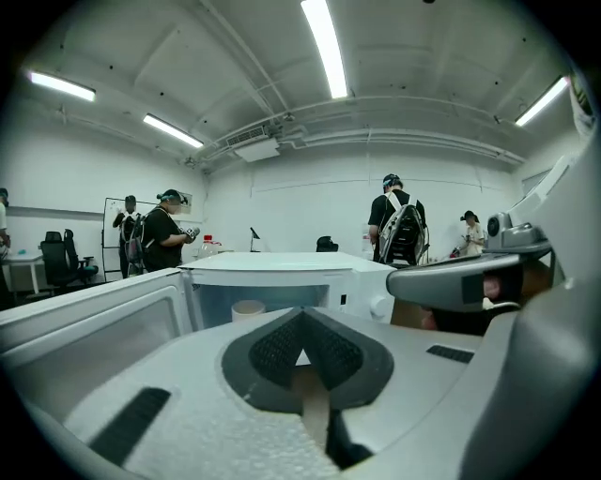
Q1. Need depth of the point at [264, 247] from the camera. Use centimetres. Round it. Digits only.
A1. 309

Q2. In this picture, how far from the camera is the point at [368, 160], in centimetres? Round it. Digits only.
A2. 240

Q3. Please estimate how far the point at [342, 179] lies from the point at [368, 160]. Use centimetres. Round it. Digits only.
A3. 65

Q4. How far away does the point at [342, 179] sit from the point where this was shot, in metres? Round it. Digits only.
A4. 2.57

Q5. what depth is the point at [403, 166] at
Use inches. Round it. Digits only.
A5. 86

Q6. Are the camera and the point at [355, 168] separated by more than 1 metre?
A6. yes

